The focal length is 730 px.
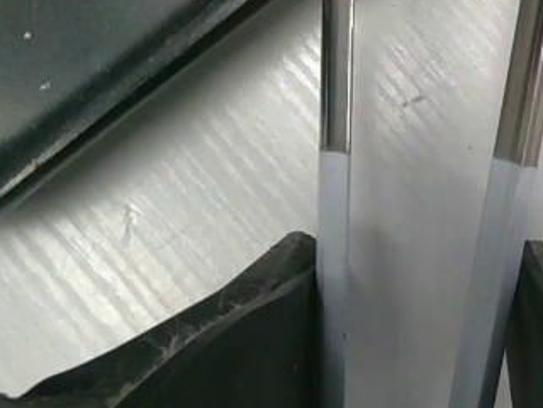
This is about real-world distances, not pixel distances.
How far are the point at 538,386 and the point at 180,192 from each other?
0.298 ft

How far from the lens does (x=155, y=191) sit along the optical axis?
0.164 metres

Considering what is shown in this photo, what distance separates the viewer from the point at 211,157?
16.2 centimetres

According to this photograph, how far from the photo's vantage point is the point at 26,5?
16.7 centimetres

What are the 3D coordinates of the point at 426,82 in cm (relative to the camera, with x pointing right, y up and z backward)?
(3.3, 2.6, -15.4)

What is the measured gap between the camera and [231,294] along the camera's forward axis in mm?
116

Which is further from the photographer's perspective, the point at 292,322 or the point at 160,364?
the point at 292,322

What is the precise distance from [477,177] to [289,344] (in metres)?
0.066

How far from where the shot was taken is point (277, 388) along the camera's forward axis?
100mm

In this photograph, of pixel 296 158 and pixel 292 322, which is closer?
pixel 292 322

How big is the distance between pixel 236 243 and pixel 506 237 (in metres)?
0.058

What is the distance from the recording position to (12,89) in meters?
0.167

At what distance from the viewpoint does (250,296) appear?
112mm

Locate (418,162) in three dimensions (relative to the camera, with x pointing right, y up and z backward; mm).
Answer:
(32, 9, -154)

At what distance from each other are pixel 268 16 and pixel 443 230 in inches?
2.33

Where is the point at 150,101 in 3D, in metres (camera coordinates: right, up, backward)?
(-0.025, 0.022, -0.164)

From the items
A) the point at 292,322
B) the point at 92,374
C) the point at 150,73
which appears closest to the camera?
the point at 92,374

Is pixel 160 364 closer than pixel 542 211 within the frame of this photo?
Yes

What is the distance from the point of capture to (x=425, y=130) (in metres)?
0.154

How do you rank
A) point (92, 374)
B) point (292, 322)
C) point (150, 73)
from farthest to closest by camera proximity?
point (150, 73) → point (292, 322) → point (92, 374)

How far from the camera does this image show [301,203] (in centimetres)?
15.9

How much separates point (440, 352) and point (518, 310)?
1.61 inches

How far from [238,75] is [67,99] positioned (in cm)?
3.6
